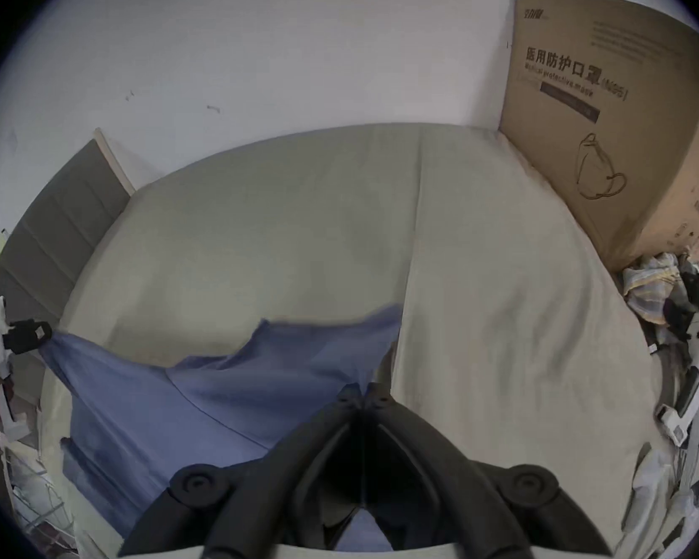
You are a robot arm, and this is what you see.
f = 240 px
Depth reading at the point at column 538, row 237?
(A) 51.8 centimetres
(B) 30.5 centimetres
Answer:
(B)
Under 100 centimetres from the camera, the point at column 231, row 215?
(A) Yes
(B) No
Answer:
(A)
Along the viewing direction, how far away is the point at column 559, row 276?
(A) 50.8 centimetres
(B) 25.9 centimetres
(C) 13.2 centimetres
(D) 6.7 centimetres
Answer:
(B)
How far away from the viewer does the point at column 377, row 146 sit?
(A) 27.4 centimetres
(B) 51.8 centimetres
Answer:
(B)
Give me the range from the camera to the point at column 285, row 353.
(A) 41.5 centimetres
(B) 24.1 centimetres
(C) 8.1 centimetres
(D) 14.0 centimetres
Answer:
(B)
